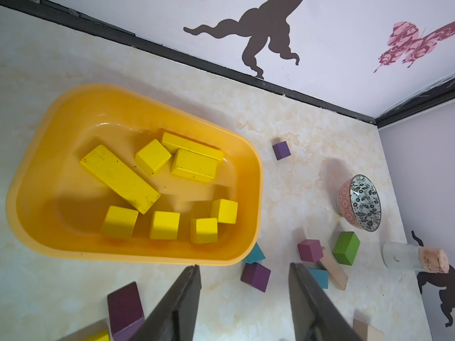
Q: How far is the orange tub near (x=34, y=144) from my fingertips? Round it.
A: 21 centimeters
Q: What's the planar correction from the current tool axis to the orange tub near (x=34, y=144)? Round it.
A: left by 18 centimeters; up by 3 centimeters
